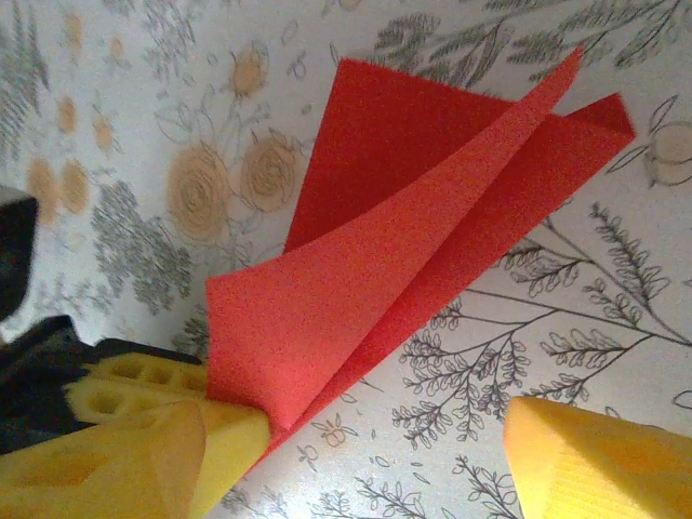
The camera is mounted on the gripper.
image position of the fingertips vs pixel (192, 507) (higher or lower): higher
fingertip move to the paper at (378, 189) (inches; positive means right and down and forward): [0, -1, 2]
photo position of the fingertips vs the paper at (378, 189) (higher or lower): lower
